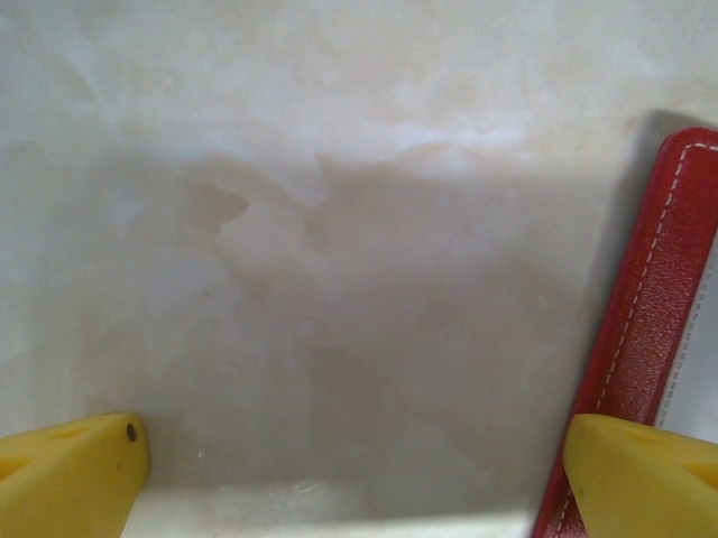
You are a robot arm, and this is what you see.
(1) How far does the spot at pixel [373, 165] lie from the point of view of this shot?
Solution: 89 millimetres
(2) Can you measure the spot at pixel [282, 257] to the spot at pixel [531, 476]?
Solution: 75 millimetres
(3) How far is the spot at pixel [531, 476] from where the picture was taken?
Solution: 100 millimetres
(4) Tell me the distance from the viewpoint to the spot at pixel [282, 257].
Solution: 90 millimetres
